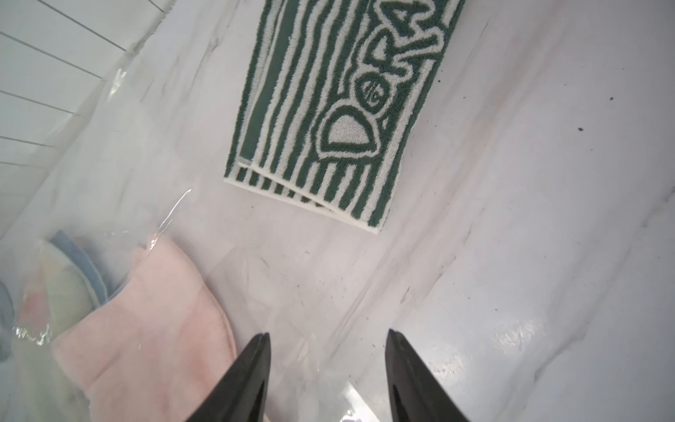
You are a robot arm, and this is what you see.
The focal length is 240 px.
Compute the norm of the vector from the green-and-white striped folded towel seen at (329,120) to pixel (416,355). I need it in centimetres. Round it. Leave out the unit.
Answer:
20
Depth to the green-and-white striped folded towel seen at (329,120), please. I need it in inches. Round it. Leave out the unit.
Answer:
9
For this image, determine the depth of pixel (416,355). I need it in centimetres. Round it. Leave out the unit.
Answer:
8
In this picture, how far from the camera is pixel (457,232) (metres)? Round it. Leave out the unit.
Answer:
0.20
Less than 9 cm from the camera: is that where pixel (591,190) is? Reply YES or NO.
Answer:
NO
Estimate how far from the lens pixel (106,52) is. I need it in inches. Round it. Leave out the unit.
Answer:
12
